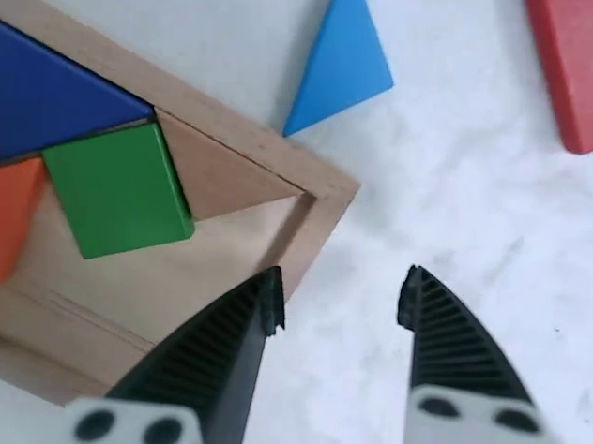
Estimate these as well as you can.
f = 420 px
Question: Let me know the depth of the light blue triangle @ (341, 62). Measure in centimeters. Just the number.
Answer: 11.9

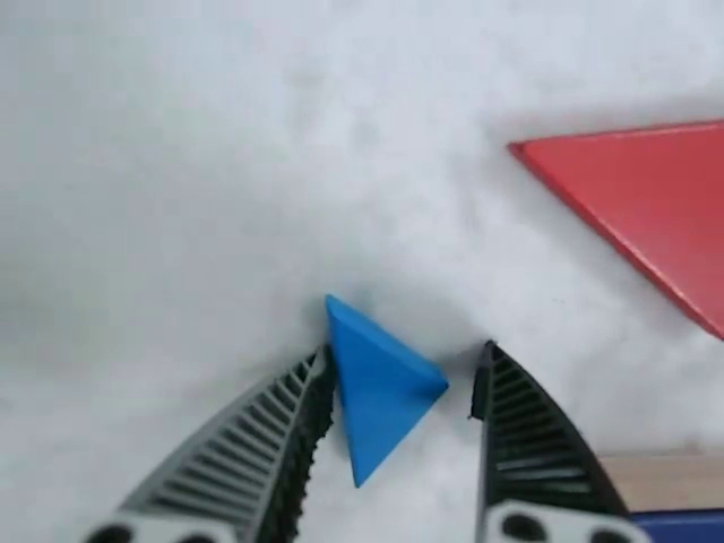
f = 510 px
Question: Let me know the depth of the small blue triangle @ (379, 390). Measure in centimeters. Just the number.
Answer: 12.7

